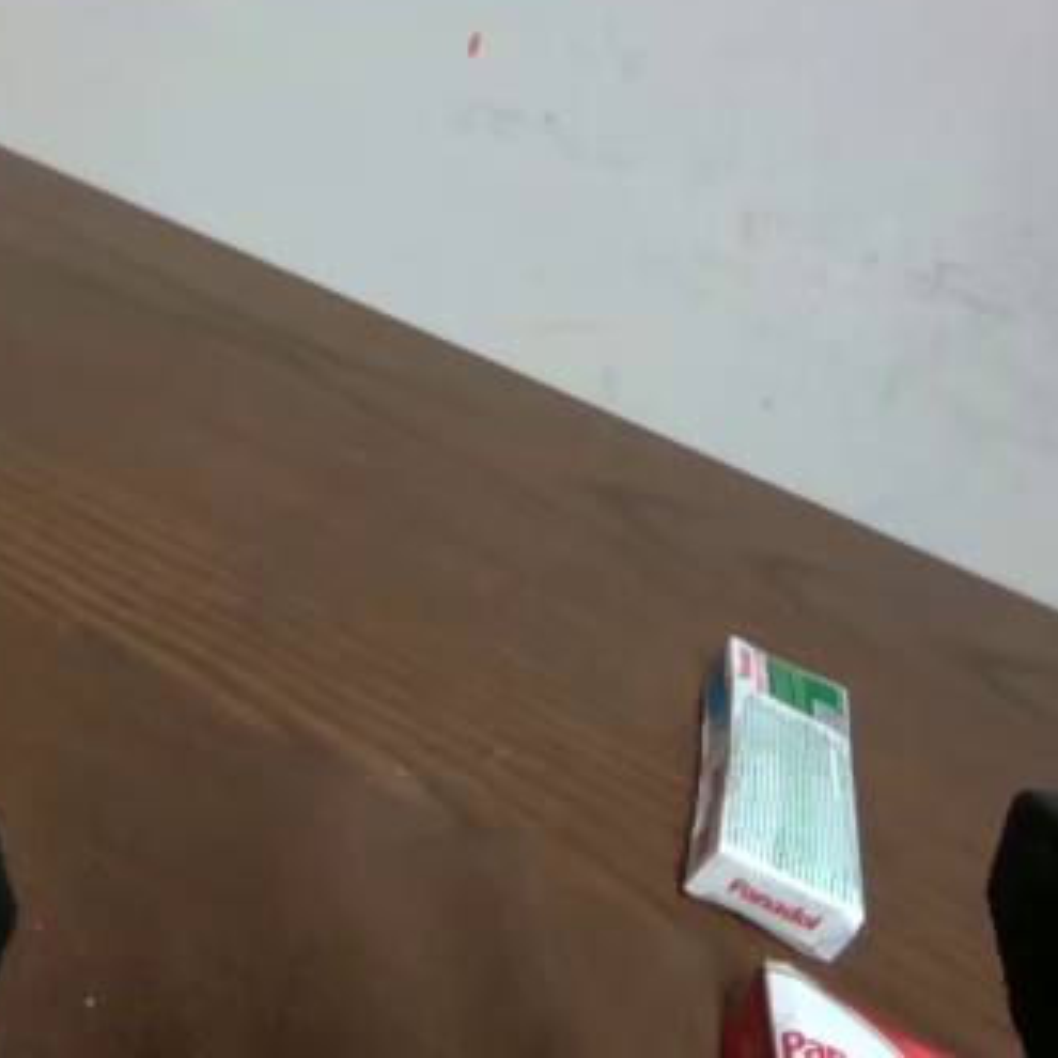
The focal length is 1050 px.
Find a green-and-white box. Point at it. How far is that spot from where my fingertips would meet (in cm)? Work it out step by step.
Where the fingertips would meet: pixel (465, 852), depth ~ 9.5 cm
Green-and-white box: pixel (777, 819), depth ~ 32.8 cm
Ahead = object depth - fingertip depth = 32.8 - 9.5 = 23.3 cm
Right of the fingertips ~ 9.6 cm
Down from the fingertips ~ 7.2 cm
Distance = sqrt(ahead**2 + right**2 + down**2) = sqrt(23.3**2 + 9.6**2 + 7.2**2) = 26.2 cm
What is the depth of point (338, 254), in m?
0.642
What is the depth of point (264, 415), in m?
0.500
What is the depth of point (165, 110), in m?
0.636
